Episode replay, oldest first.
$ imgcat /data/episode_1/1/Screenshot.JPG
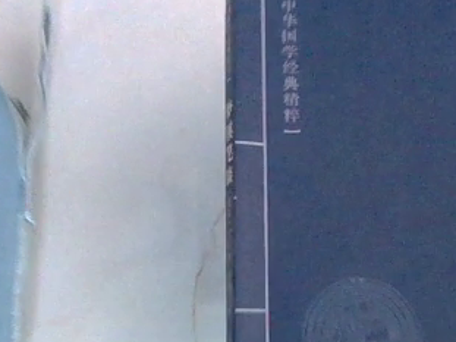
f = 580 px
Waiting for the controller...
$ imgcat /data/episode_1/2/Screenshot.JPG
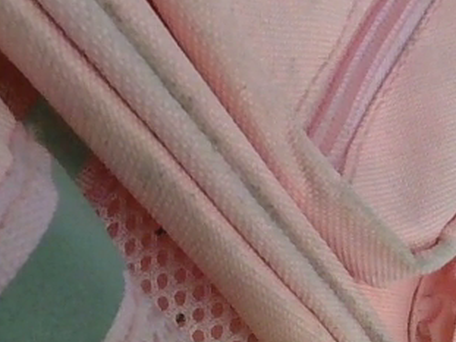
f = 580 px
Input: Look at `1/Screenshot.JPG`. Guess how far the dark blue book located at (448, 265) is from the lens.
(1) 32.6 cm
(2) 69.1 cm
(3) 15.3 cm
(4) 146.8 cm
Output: 3
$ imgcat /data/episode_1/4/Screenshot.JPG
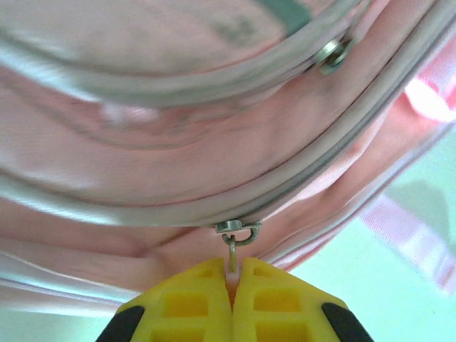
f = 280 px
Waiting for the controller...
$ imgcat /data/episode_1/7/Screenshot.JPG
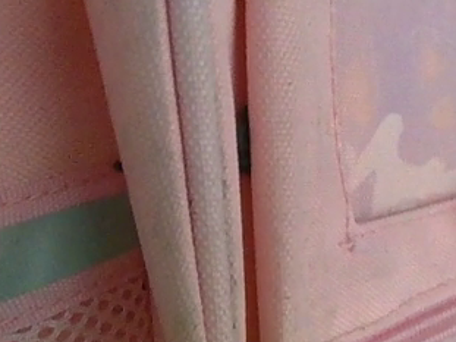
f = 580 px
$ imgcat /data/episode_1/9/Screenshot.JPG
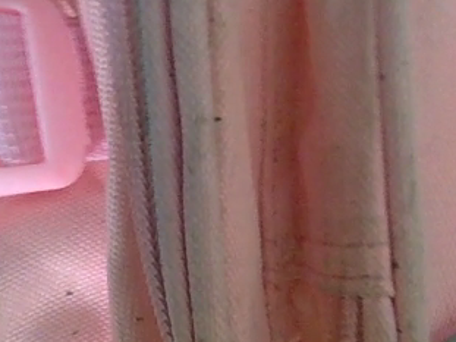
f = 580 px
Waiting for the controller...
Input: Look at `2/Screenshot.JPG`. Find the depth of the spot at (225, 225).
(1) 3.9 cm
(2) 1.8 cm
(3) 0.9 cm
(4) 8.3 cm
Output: 4
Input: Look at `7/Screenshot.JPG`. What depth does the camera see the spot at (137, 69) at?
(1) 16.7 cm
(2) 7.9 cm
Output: 2
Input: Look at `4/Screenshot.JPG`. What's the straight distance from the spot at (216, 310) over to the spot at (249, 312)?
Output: 0.8 cm
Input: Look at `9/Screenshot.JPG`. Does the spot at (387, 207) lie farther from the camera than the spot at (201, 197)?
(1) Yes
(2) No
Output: 1
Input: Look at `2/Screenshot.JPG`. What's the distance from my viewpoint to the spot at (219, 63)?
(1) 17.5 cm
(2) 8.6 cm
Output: 2
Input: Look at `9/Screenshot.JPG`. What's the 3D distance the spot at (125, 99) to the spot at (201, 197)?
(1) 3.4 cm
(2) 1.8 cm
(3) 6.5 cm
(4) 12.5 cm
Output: 2
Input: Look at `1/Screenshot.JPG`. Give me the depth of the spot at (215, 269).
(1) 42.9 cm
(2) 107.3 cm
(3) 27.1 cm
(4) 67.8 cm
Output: 3
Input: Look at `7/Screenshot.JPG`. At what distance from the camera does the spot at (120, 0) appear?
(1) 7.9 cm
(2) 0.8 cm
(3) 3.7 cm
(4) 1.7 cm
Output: 1
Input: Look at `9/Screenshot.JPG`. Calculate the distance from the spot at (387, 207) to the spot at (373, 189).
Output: 0.4 cm
